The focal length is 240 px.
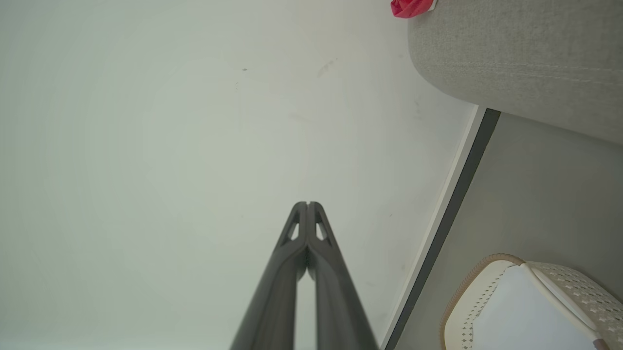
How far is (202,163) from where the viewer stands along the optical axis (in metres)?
0.566

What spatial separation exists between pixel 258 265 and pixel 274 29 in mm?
605

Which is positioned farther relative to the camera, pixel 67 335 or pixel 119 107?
pixel 67 335

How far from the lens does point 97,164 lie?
1.784 ft

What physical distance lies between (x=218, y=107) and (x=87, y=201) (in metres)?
0.422

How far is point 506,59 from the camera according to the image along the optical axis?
188 mm

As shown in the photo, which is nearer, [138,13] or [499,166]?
[138,13]

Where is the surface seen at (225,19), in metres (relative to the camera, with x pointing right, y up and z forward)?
(-0.156, 0.331, 0.439)

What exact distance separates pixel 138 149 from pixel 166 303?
0.532 metres

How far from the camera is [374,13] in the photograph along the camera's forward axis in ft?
1.470

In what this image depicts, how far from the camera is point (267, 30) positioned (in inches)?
17.78

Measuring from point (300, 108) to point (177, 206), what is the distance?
0.400 meters

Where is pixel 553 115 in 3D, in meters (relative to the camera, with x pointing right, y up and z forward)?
(0.217, 0.068, 0.194)

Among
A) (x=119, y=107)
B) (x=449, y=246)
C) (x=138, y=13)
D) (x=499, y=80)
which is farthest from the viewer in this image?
(x=449, y=246)

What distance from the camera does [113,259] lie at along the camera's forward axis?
675 mm

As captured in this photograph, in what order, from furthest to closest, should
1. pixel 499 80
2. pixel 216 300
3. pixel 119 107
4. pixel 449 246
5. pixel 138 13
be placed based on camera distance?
pixel 216 300 → pixel 449 246 → pixel 119 107 → pixel 138 13 → pixel 499 80

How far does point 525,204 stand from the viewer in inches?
18.98

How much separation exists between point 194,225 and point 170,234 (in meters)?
0.079

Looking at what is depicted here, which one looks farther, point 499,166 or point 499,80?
point 499,166

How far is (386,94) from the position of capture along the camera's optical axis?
51.9cm

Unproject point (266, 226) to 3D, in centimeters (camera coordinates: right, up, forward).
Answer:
(-11.5, -9.2, 66.2)

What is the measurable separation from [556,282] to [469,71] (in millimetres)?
317

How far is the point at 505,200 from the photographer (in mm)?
530
